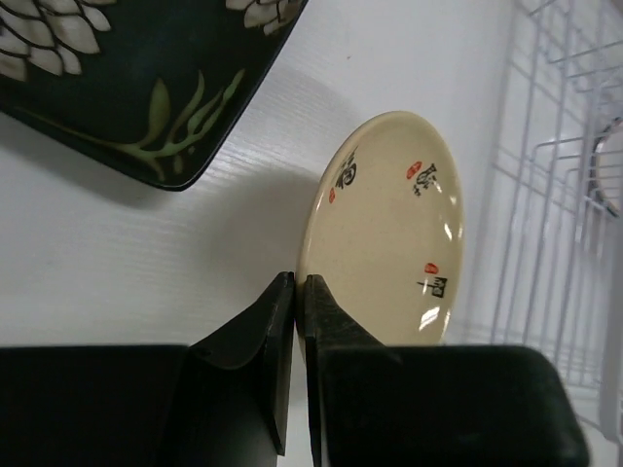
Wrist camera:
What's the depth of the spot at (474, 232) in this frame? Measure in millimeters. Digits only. 341
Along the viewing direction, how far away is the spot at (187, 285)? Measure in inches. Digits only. 8.1
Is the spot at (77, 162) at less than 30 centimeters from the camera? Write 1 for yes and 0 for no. 1
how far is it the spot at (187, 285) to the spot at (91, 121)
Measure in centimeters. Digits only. 9.2
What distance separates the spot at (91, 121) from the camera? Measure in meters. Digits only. 0.171
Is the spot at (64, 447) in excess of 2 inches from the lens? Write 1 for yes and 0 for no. 0
